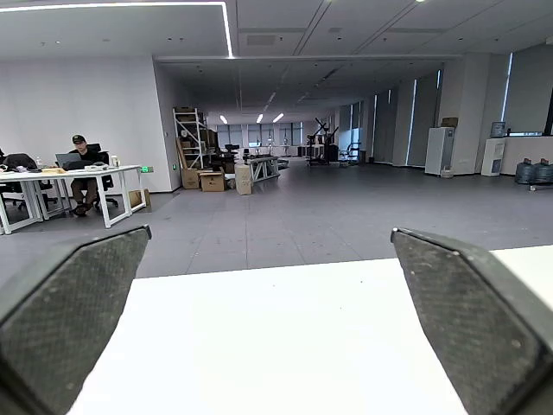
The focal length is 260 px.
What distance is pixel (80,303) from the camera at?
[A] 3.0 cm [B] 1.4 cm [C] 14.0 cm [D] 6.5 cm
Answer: D
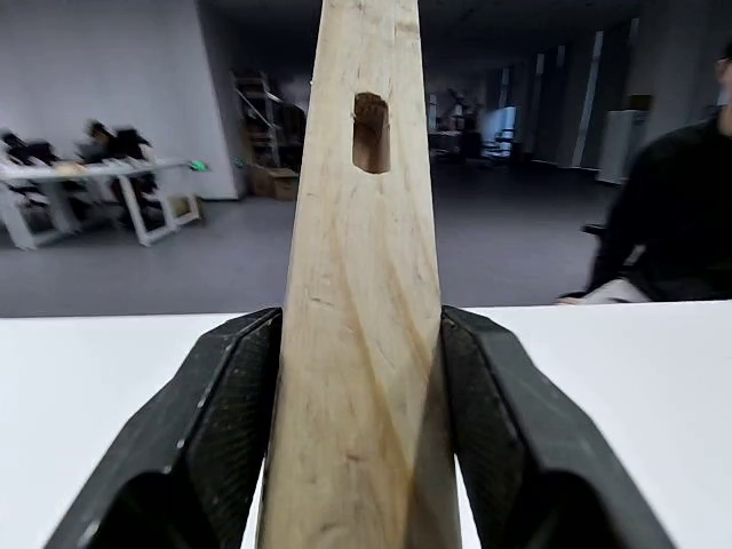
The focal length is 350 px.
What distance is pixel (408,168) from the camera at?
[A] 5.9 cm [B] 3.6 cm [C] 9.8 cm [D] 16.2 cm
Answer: C
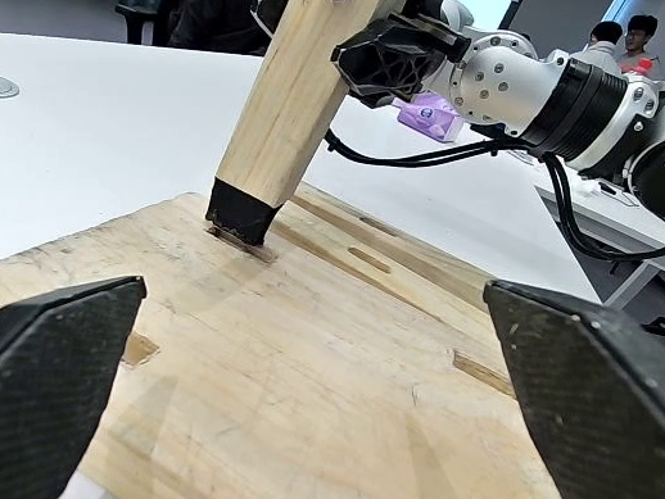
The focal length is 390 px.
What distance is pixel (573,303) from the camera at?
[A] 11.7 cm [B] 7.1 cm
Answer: B
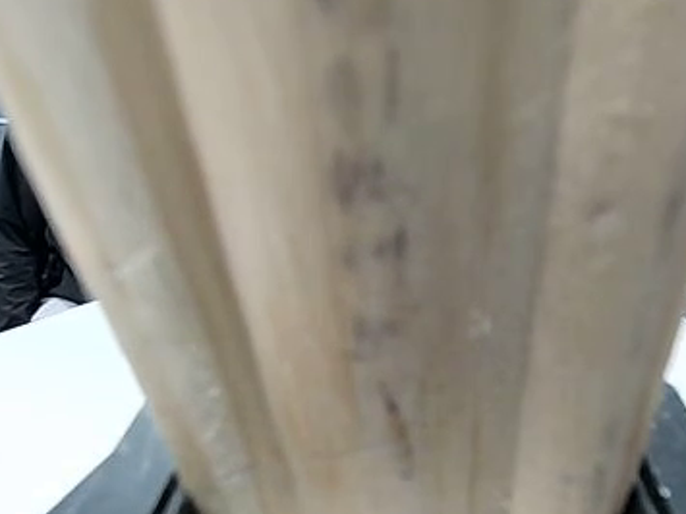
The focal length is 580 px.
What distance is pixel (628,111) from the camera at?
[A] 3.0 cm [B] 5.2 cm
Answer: B
